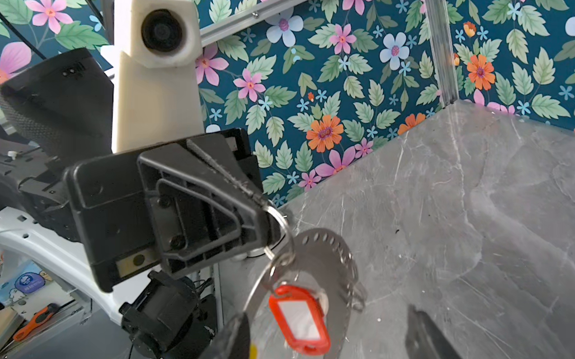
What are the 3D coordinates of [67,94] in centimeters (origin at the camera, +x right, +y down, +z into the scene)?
(-13.9, -5.2, 21.2)

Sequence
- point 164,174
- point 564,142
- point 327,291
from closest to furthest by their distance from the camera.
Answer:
1. point 327,291
2. point 164,174
3. point 564,142

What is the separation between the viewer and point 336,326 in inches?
5.39

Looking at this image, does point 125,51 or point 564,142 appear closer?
point 125,51

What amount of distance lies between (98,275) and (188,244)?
0.145ft

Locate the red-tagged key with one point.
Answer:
(302, 325)

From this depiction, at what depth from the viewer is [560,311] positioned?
1.062 ft

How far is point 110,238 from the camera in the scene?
6.54 inches

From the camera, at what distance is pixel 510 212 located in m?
0.446

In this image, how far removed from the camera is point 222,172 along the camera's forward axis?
149mm

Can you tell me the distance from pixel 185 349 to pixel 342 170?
675mm

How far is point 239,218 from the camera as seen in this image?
13.2 centimetres

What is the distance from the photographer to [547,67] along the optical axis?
51.9 cm

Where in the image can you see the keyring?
(335, 266)

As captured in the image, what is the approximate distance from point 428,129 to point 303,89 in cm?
32.7

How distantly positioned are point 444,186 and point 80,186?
560 millimetres

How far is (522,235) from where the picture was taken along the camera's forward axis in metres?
0.409

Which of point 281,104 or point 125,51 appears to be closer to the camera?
point 125,51

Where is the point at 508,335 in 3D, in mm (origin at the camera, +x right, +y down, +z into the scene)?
(257, 170, 334)
